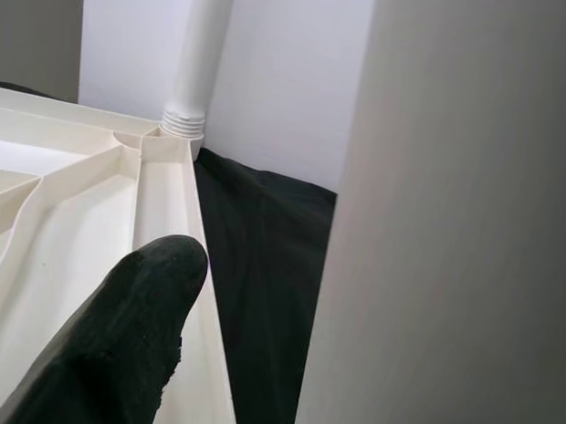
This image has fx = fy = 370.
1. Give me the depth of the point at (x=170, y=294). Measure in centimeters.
About 7.4 centimeters
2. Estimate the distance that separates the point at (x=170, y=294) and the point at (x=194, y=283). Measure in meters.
About 0.015 meters
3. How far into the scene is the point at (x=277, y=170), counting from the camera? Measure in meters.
About 0.440 meters
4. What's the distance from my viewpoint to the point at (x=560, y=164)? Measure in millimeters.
About 87 millimeters
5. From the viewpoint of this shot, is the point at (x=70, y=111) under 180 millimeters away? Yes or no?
No
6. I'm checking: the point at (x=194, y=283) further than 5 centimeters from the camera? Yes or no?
Yes
